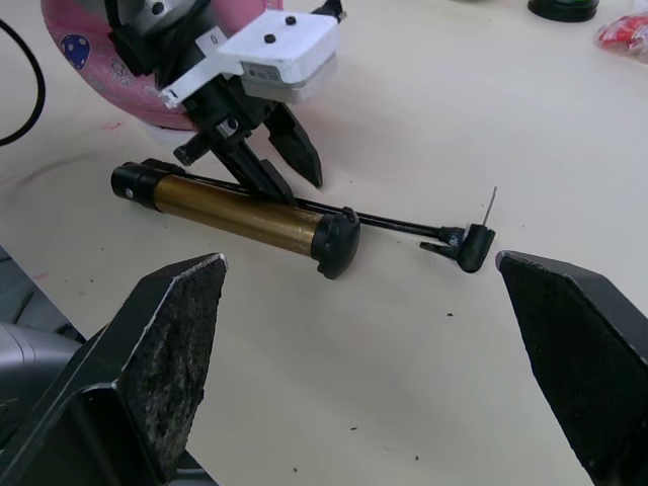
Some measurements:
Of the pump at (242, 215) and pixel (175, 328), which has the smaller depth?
Pixel (175, 328) sits closer.
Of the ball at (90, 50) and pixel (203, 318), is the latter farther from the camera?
no
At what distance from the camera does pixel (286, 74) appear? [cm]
Depth: 18 cm.
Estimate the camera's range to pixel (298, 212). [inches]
The depth is 10 in.
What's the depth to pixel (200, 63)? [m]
0.20 m from the camera.
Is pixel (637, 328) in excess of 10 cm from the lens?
no
